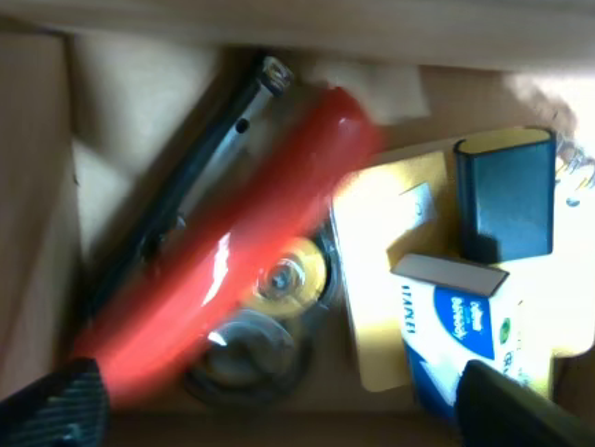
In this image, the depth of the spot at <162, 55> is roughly 12.0 cm.
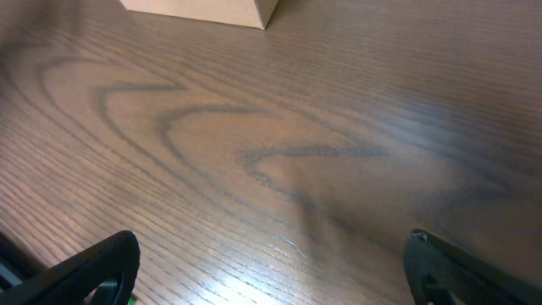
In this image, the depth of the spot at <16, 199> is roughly 26.9 cm.
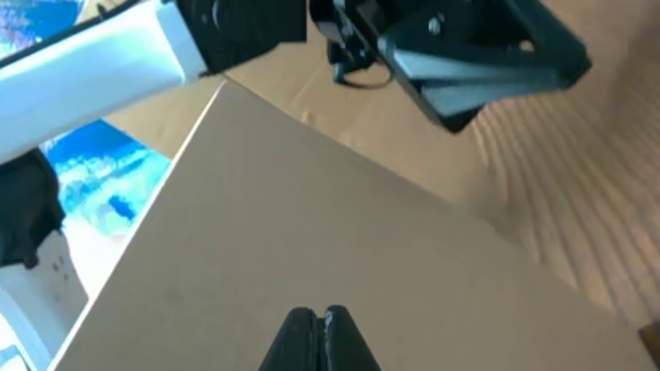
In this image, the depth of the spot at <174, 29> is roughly 30.8 cm.
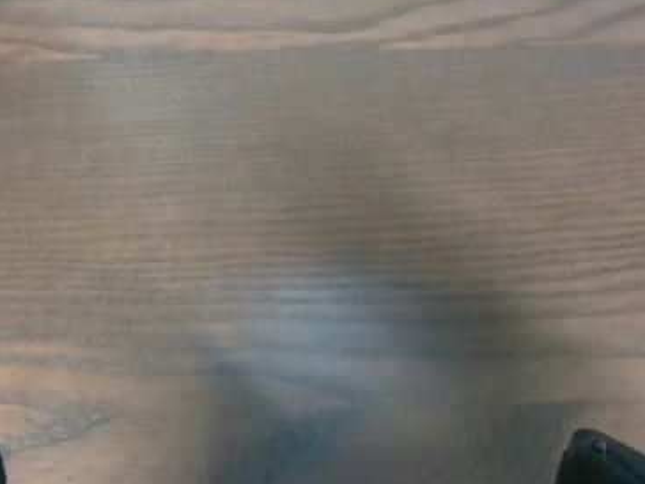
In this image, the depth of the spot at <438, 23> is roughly 30.2 cm.
